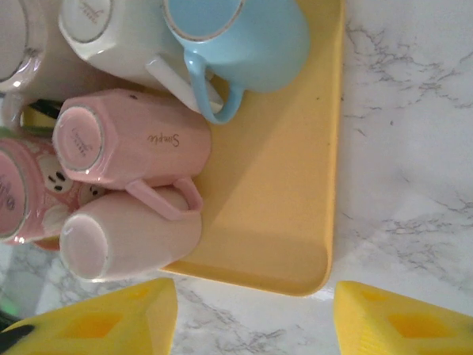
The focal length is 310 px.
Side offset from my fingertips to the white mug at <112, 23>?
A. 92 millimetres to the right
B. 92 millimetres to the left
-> B.
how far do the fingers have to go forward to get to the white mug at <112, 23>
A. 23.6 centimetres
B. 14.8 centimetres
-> B.
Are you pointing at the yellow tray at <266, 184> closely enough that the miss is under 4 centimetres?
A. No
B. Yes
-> A.
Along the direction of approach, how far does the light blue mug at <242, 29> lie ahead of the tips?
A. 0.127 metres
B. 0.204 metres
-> A.
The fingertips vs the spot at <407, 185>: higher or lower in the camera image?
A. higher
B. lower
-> B.
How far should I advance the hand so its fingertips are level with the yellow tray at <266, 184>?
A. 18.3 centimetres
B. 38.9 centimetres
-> A.
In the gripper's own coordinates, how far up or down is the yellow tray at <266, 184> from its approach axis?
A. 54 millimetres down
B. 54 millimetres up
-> A.
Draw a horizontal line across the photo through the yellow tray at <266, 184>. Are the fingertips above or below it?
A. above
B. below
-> B.
